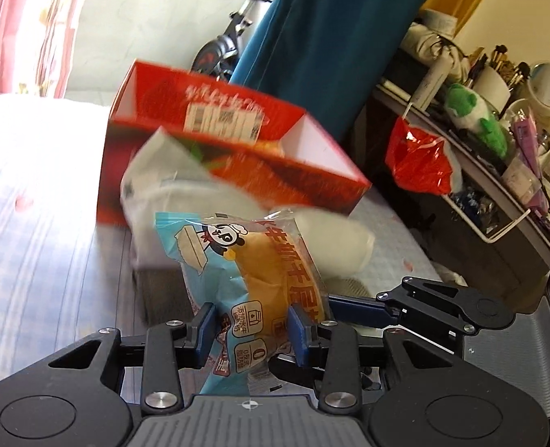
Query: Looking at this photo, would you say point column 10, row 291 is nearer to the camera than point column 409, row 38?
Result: yep
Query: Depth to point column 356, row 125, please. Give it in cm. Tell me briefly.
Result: Point column 356, row 125 has a depth from the camera of 90.0 cm.
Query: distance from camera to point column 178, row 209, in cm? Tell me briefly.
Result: The estimated depth of point column 178, row 209 from the camera is 22.5 cm.
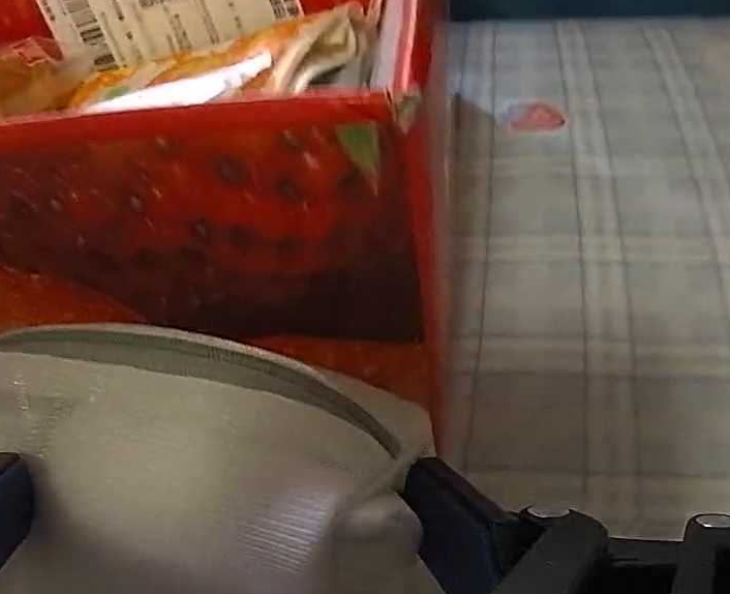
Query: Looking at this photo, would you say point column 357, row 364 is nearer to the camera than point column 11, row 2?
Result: yep
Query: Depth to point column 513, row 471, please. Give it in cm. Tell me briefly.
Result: Point column 513, row 471 has a depth from the camera of 22.0 cm.
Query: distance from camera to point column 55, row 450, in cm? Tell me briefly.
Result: The estimated depth of point column 55, row 450 from the camera is 12.2 cm.
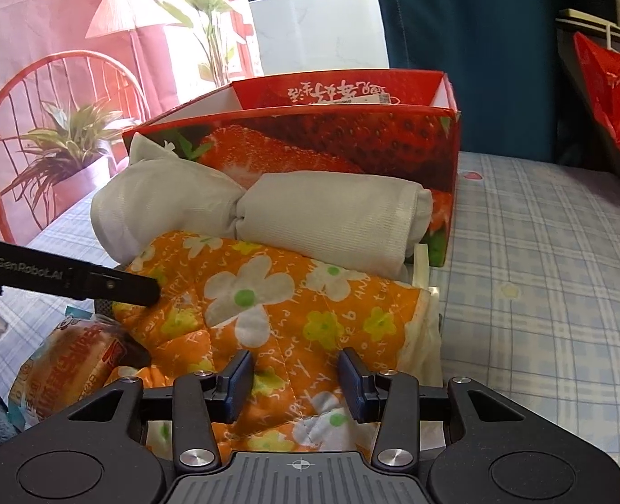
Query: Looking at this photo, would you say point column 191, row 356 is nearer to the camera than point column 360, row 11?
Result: yep
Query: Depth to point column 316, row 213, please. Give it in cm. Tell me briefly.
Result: Point column 316, row 213 has a depth from the camera of 20.4 cm.
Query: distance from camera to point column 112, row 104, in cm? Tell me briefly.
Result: The estimated depth of point column 112, row 104 from the camera is 58.5 cm.
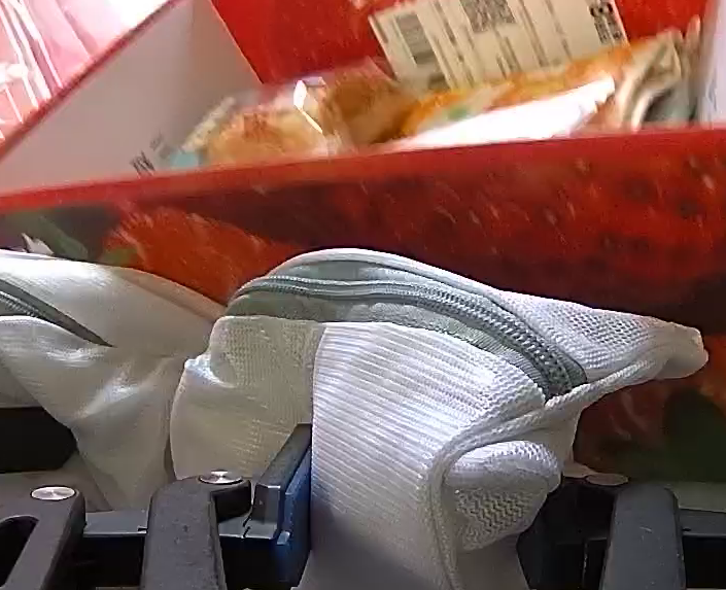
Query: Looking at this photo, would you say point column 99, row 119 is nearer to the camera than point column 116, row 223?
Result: nope
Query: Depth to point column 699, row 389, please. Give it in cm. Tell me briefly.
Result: Point column 699, row 389 has a depth from the camera of 19.0 cm.
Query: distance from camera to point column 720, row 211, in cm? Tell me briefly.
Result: The estimated depth of point column 720, row 211 from the camera is 14.9 cm.
